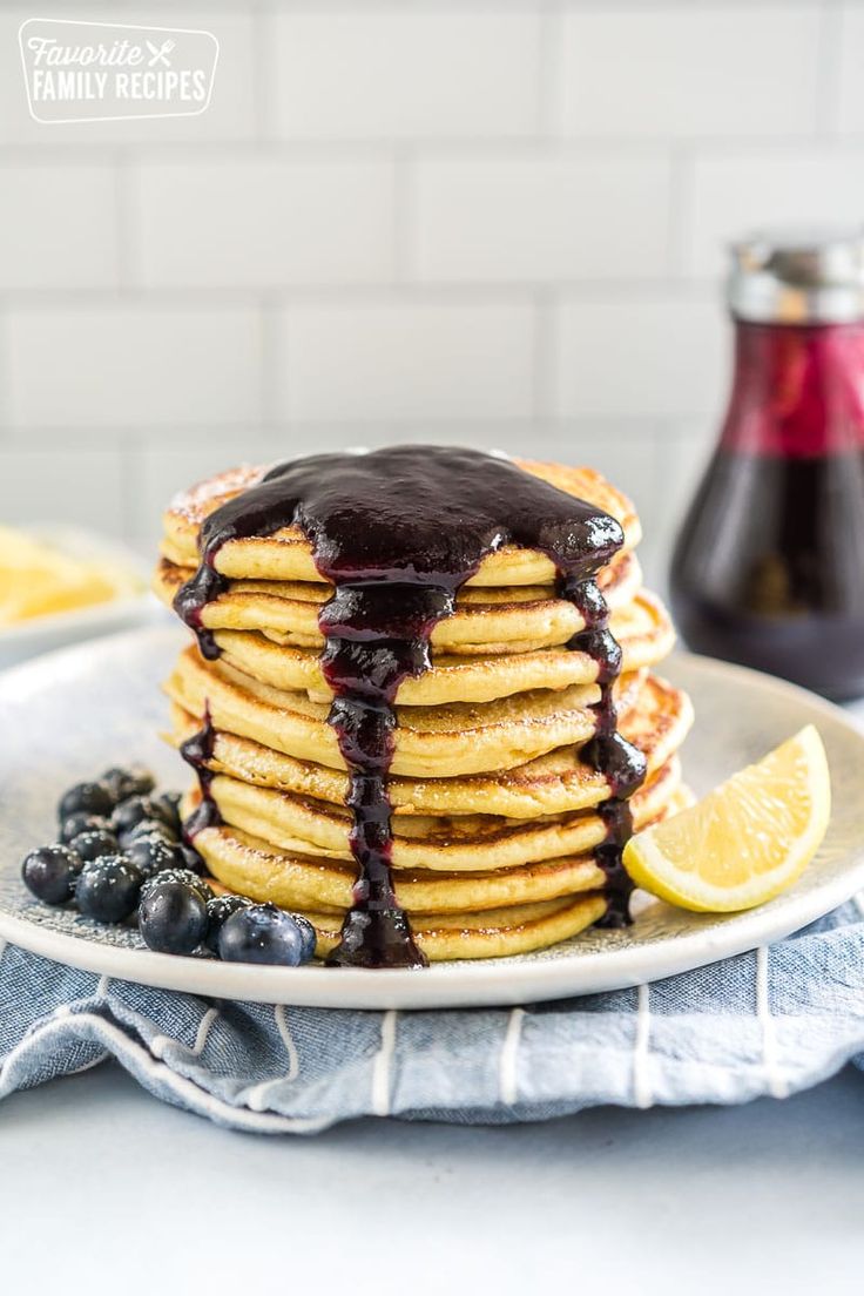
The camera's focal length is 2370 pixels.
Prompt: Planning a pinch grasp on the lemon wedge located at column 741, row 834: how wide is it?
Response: ~2.6 centimetres

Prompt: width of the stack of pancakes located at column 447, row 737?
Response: ~11.1 centimetres

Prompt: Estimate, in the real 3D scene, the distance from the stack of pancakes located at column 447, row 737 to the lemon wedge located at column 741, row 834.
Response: ~7.1 centimetres

